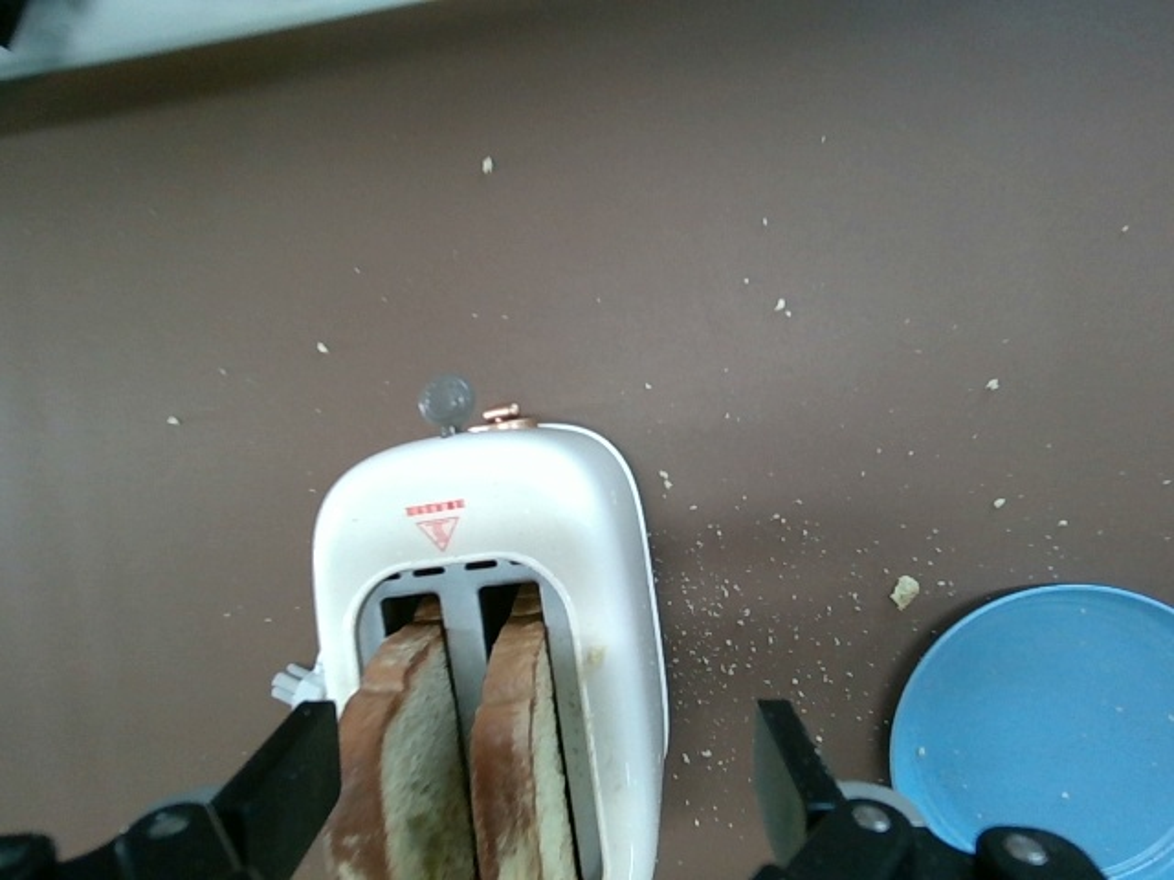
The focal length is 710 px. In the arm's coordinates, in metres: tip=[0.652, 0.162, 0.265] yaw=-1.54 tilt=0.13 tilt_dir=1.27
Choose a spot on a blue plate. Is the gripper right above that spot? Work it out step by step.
Blue plate: pixel (1033, 719)
Going straight down, the gripper lands at: (604, 591)
Error right in the picture ~ 0.231 m
Error up in the picture ~ -0.112 m
Picture right, in the arm's axes = (cos(yaw), sin(yaw)) = (cos(-1.54), sin(-1.54)) = (0.031, -1.000)
Picture up, in the arm's axes = (-sin(yaw), cos(yaw)) = (1.000, 0.031)
Move = error right * picture right + error up * picture up = 0.231 * (0.031, -1.000) + (-0.112) * (1.000, 0.031) = (-0.105, -0.234) m
New position = tip + move = (0.652, 0.162) + (-0.105, -0.234) = (0.547, -0.072) m
Length of the move = sqrt((-0.105)**2 + (-0.234)**2) = 0.256 m
Lined up (within 0.02 m)? 0.256 >= 0.02, so no
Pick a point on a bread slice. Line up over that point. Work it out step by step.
Bread slice: pixel (397, 825)
Going straight down, the gripper lands at: (604, 591)
Error right in the picture ~ -0.061 m
Error up in the picture ~ -0.061 m
Picture right, in the arm's axes = (cos(yaw), sin(yaw)) = (cos(-1.54), sin(-1.54)) = (0.031, -1.000)
Picture up, in the arm's axes = (-sin(yaw), cos(yaw)) = (1.000, 0.031)
Move = error right * picture right + error up * picture up = -0.061 * (0.031, -1.000) + (-0.061) * (1.000, 0.031) = (-0.063, 0.059) m
New position = tip + move = (0.652, 0.162) + (-0.063, 0.059) = (0.589, 0.221) m
Length of the move = sqrt((-0.063)**2 + 0.059**2) = 0.086 m
Lined up before moving (within 0.02 m)? 0.086 >= 0.02, so no
